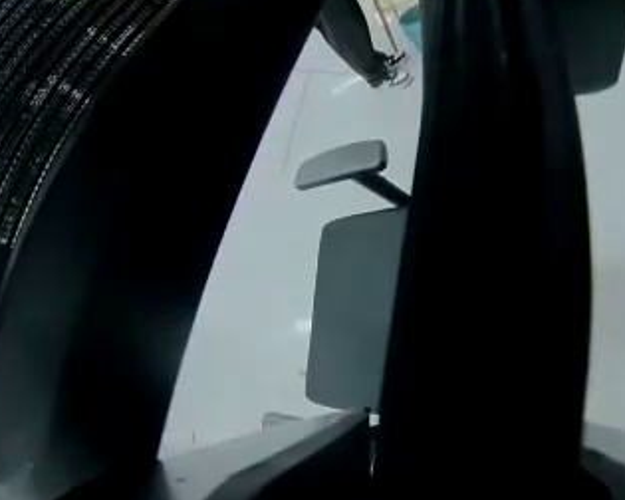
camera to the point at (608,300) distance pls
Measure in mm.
614 millimetres
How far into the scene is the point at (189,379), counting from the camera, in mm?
2150 millimetres
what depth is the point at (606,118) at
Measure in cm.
73.9 centimetres
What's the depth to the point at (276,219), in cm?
191.6 centimetres
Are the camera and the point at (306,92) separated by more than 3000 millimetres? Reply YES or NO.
NO
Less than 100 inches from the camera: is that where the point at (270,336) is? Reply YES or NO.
YES
